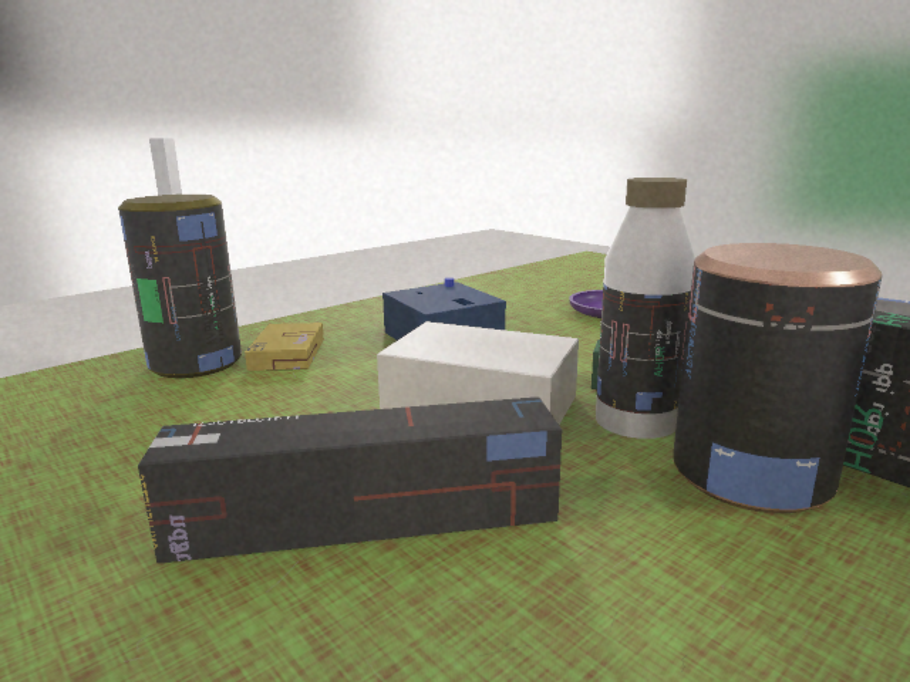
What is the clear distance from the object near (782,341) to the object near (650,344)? 14 millimetres.
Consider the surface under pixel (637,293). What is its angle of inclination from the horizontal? 89 degrees.
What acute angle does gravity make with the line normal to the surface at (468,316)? 89 degrees.
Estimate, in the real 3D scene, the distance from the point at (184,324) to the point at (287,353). 72 millimetres.
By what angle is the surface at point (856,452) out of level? 90 degrees.
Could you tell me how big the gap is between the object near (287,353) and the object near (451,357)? 86 millimetres.
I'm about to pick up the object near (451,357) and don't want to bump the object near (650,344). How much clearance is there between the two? 17 millimetres.
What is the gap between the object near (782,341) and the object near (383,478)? 69 millimetres.
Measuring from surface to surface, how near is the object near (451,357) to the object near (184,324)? 140 millimetres.
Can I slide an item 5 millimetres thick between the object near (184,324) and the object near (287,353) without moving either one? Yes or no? Yes.
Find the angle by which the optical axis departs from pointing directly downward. 71 degrees.
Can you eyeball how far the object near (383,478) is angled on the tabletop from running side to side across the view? 9 degrees.
